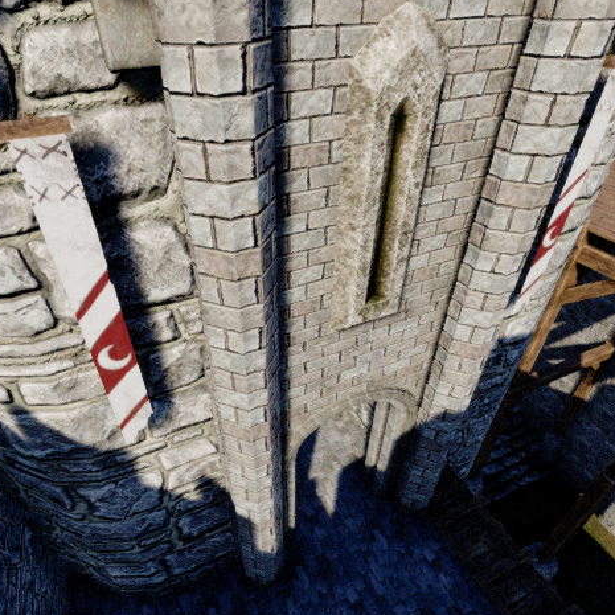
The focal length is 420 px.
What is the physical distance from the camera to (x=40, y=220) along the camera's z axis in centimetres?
255

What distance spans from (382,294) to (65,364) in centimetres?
313

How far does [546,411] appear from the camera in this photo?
584 inches

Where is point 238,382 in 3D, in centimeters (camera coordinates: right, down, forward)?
(-63, 69, 376)

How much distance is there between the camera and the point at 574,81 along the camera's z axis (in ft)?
11.7

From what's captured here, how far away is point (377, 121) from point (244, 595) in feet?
22.7

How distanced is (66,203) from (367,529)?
23.4 ft

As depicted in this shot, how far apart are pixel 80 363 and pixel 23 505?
3420 millimetres

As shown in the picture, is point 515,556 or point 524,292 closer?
point 524,292

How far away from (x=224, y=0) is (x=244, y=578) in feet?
24.6

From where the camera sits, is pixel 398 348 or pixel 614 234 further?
pixel 614 234

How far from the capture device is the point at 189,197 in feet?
9.21

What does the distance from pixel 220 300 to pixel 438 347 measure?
3.36m

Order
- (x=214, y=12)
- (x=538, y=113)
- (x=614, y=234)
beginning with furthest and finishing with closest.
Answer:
(x=614, y=234) → (x=538, y=113) → (x=214, y=12)

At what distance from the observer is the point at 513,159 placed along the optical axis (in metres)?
4.01

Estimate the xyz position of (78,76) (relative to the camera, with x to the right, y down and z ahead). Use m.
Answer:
(-1.38, -1.38, 2.50)

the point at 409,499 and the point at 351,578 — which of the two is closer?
the point at 351,578

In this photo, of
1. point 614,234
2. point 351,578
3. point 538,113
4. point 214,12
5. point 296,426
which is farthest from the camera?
point 614,234

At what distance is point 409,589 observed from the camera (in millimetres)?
6698

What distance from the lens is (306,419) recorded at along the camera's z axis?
542 centimetres

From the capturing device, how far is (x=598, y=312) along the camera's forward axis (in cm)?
1248

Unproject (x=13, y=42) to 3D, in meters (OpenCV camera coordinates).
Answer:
(-1.63, -1.46, 2.29)

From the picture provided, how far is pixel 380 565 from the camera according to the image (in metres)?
6.96
